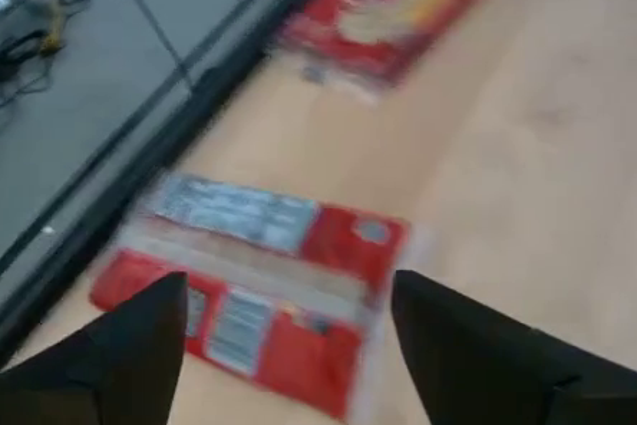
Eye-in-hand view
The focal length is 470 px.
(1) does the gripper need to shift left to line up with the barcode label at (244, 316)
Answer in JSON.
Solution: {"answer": true}
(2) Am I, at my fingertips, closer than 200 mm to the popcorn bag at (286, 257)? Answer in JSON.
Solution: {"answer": true}
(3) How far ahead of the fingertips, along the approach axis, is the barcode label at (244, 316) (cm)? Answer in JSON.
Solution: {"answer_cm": 10.9}
